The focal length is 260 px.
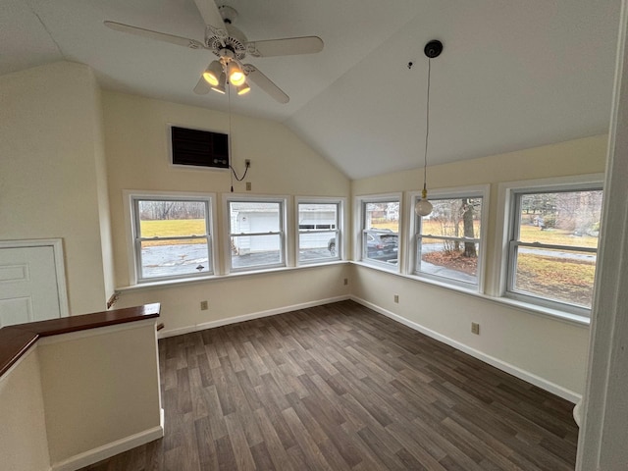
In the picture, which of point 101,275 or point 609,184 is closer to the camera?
point 609,184

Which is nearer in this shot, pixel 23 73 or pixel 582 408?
pixel 582 408

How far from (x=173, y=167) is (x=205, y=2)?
2353 mm

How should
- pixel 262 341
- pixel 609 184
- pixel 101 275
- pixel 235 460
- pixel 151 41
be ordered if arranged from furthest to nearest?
pixel 262 341 → pixel 101 275 → pixel 151 41 → pixel 235 460 → pixel 609 184

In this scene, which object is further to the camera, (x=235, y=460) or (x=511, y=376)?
(x=511, y=376)

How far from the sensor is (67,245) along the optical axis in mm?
2377

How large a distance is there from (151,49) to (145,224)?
193 cm

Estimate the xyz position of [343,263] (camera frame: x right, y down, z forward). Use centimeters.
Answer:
(54, 51, 464)

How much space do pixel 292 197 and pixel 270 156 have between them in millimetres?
705

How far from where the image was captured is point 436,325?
3287 mm

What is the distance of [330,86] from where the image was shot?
282 cm

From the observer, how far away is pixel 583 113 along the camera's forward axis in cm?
195

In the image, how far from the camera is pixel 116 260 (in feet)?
9.87

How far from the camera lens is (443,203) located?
334 centimetres

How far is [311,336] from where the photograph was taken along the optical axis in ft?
11.0

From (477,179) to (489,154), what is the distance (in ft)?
0.88

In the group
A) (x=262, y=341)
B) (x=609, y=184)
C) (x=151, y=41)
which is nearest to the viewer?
(x=609, y=184)

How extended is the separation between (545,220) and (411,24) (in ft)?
7.08

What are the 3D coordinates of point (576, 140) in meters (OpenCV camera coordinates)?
(2.20, -0.79, 2.15)

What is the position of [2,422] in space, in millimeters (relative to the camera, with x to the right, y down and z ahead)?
(-1414, 848, 1165)

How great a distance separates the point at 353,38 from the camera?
2.08 m

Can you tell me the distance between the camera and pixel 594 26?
4.91ft

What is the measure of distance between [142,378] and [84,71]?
270 centimetres
